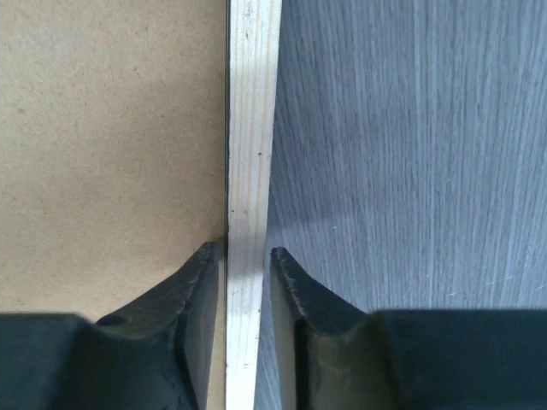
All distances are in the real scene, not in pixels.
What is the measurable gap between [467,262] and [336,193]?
8.9 centimetres

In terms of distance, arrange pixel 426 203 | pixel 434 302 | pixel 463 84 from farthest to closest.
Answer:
pixel 434 302 > pixel 426 203 > pixel 463 84

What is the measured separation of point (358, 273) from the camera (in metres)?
0.184

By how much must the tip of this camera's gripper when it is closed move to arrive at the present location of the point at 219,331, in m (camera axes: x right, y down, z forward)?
(-0.012, 0.038, 0.017)

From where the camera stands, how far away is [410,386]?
31 millimetres

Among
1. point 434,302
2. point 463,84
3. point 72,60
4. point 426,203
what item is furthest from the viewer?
point 434,302

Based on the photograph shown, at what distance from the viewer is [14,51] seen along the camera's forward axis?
0.104 metres

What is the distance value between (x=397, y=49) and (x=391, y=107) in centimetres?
2.1

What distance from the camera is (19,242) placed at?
13.1 centimetres

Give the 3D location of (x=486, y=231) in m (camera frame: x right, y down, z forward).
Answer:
(0.105, 0.013, 0.188)

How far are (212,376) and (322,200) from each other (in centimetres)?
10.2

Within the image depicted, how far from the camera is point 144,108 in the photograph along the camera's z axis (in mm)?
119

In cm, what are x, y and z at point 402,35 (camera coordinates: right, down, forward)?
(4.6, -6.0, 13.4)

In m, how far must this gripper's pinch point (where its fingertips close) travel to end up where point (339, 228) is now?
0.047

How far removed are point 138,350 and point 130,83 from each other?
94 millimetres

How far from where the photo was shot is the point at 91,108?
11.6cm

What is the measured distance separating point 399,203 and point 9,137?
0.153 metres

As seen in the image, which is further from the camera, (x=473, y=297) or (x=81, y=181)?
(x=473, y=297)

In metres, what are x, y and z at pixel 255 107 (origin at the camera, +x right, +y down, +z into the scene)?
(-0.006, -0.032, 0.120)

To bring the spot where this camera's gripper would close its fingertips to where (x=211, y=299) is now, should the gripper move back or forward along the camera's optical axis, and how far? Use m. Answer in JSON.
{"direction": "back", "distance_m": 0.029}

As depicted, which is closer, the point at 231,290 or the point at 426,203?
the point at 231,290

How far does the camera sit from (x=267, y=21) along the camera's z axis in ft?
0.360

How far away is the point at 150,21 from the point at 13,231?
0.090 m

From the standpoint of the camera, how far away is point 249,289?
0.153 metres

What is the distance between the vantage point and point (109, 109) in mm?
117

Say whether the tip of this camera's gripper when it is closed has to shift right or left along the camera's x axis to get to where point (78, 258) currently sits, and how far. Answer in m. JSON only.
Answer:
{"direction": "left", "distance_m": 0.064}

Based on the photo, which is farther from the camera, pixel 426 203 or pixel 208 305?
pixel 426 203
